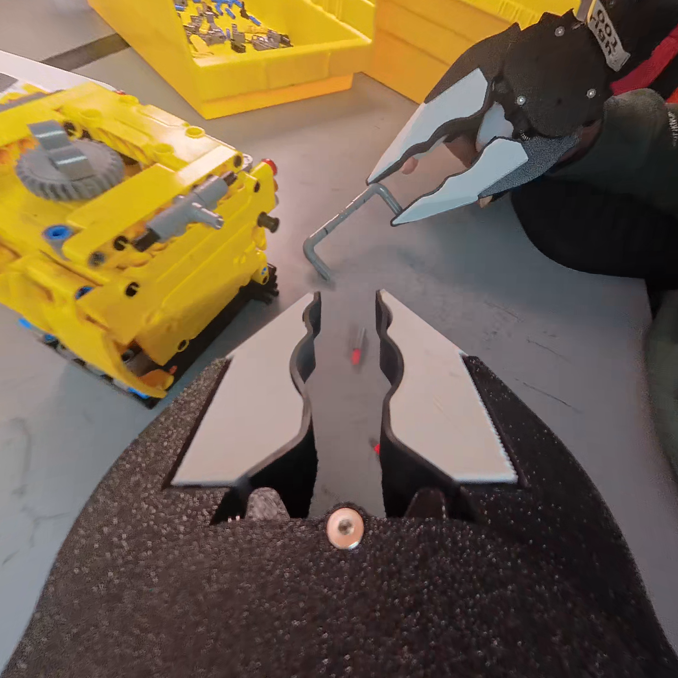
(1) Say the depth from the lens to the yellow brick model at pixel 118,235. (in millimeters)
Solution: 97 mm
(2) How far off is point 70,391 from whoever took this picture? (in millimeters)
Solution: 174 mm
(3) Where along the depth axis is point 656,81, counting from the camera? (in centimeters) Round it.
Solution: 77 cm
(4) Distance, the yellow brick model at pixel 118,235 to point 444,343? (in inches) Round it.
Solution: 4 in
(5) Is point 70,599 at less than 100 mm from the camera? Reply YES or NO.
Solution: YES
